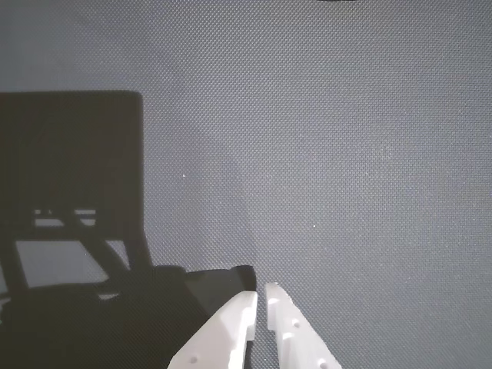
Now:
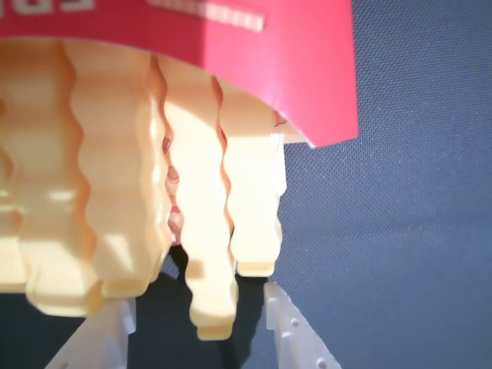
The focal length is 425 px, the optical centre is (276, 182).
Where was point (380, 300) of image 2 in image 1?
[479, 49]
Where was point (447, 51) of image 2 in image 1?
out of view
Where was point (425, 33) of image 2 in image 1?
out of view
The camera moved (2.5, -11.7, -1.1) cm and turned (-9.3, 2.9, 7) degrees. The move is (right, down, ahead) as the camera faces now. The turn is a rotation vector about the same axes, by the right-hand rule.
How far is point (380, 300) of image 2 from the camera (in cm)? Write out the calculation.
Match in image 1: (479, 49)
Lens distortion: too large to triangulate
Depth by eye ≈ 13.4 cm
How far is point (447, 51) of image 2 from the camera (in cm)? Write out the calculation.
Match in image 1: out of view, so can't triangulate
Depth by eye ≈ 12.0 cm
